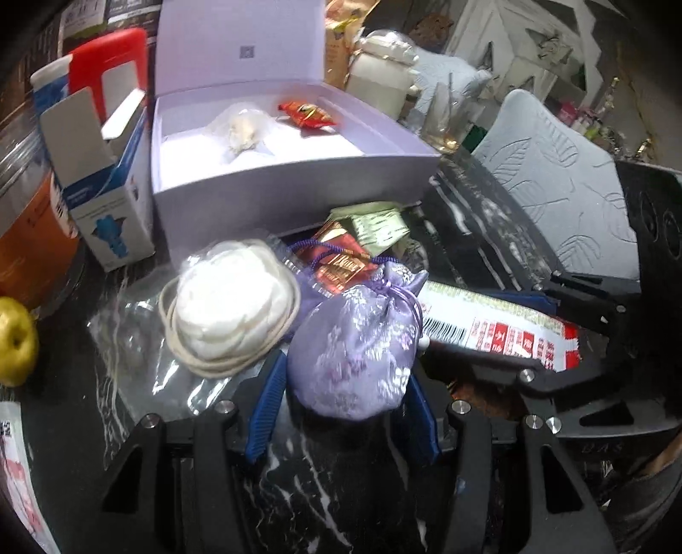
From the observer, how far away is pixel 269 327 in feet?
0.377

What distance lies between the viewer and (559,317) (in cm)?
11.7

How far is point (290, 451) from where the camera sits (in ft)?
0.338

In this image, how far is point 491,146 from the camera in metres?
0.412

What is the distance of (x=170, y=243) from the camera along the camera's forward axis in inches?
4.83

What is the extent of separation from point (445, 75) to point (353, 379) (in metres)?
0.794

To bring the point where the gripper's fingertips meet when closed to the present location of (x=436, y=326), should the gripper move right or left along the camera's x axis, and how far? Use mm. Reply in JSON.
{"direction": "right", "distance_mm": 51}

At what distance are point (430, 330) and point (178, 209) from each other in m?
0.143

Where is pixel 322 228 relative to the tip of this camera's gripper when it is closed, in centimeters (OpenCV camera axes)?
(-1.1, -7.4, 4.0)

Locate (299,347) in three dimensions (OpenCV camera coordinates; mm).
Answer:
(-16, 23, 101)

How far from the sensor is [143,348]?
109 mm

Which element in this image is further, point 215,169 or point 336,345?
point 215,169

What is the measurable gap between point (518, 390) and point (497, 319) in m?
0.050

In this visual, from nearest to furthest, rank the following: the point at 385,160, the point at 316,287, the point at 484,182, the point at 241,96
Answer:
1. the point at 316,287
2. the point at 385,160
3. the point at 241,96
4. the point at 484,182

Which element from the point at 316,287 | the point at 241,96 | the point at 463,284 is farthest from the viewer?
the point at 241,96

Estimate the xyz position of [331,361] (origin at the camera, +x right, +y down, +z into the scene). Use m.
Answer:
(-0.003, 0.025, 0.089)

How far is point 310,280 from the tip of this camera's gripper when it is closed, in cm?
4.3

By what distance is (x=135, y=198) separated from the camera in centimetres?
10.8

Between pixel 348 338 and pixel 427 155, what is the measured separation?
174mm

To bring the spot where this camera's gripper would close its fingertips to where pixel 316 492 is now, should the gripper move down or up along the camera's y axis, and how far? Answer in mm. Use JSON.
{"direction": "down", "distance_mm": 59}

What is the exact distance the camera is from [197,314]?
0.346 ft

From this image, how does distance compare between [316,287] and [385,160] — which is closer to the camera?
[316,287]

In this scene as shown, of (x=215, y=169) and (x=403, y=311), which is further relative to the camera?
(x=215, y=169)

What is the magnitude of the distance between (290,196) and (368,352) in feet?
0.348

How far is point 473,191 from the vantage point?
0.309m

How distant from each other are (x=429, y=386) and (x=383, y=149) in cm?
24.2

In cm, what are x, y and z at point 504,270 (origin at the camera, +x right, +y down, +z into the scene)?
(16.3, -1.7, 22.2)
